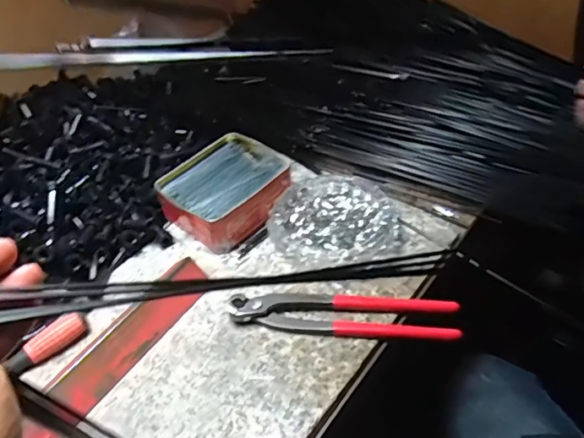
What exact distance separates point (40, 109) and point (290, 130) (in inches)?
13.45

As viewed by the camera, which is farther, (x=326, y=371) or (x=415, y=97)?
(x=415, y=97)

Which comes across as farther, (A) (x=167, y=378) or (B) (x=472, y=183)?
(B) (x=472, y=183)

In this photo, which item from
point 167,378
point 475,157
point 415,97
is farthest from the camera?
point 415,97

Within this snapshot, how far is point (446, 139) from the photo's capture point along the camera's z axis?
643 millimetres

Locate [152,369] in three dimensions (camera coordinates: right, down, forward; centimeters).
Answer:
(-12.1, 13.0, 44.7)

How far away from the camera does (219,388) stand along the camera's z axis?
43.1 centimetres

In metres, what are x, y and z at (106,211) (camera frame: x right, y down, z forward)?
(-0.199, -0.008, 0.550)

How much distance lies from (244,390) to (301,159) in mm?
303

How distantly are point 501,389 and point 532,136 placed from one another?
0.950 feet

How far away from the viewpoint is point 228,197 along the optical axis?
56.1 centimetres

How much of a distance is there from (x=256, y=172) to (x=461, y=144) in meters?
0.251

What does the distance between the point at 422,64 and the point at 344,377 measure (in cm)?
48.7

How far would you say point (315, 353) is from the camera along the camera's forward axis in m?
0.447

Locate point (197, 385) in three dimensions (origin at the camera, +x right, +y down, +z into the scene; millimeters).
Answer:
(-79, 140, 434)

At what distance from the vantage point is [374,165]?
0.635 meters

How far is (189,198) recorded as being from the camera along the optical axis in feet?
1.819

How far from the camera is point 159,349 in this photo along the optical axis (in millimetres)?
461

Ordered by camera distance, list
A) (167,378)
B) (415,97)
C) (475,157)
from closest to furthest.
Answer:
(167,378) → (475,157) → (415,97)

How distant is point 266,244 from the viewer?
0.538 m

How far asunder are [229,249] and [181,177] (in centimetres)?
9.9

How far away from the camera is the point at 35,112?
695 millimetres

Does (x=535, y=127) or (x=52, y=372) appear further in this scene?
(x=535, y=127)
